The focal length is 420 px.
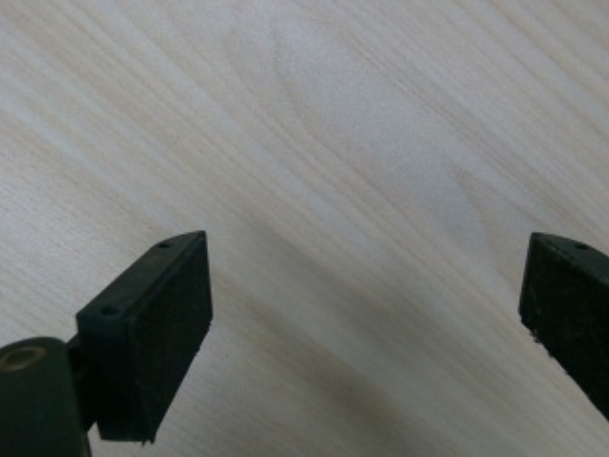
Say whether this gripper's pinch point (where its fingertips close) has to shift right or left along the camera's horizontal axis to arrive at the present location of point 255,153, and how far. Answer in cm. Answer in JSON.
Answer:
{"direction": "left", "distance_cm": 3.0}

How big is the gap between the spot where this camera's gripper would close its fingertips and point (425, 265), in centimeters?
2.9

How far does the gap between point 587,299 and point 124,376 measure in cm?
8.0

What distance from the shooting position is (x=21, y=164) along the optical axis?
0.119 metres

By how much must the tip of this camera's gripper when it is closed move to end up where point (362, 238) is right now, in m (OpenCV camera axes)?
(0.002, -0.003, 0.016)

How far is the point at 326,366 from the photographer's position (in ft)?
0.418

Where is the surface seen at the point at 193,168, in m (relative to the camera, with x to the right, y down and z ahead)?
(-0.032, -0.018, 0.123)

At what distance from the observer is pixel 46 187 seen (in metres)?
0.120

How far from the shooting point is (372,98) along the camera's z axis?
0.416 ft

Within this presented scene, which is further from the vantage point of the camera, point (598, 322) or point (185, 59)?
point (185, 59)

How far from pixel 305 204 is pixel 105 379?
0.246ft

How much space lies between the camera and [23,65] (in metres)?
0.119

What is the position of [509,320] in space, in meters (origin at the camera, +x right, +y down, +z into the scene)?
(0.067, 0.030, 0.132)

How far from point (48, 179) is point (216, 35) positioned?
63mm

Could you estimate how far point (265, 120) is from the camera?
124 millimetres

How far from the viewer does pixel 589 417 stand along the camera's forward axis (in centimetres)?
13.5

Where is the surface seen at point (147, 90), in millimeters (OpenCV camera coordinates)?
(-45, -40, 122)

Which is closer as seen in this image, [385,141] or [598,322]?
[598,322]

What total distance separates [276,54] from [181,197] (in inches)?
2.01

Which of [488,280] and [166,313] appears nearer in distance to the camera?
[166,313]

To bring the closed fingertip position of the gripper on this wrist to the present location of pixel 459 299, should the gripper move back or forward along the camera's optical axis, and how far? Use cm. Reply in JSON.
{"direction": "forward", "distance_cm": 1.9}

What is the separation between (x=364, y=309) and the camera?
128mm

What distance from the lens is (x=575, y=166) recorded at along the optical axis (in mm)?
133

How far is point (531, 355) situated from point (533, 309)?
5.5cm

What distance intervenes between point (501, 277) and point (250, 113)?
0.095 meters
